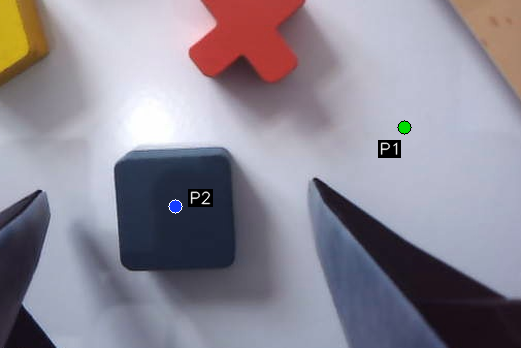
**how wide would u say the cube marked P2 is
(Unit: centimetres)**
3.2 cm.

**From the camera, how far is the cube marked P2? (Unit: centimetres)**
12.9 cm.

